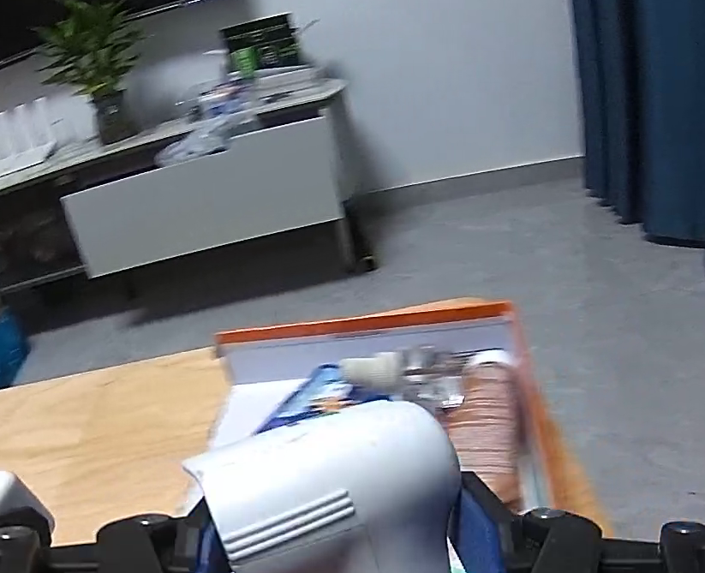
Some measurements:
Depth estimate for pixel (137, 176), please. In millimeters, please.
1332 mm or so.
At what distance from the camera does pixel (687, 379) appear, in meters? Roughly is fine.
It's about 1.00 m away.
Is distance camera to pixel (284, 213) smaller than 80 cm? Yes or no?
No.
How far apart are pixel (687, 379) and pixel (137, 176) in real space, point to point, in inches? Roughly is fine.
It comes to 46 in.
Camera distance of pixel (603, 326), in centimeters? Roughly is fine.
Looks like 120 cm.
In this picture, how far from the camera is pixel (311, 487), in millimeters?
Looks like 108 mm.
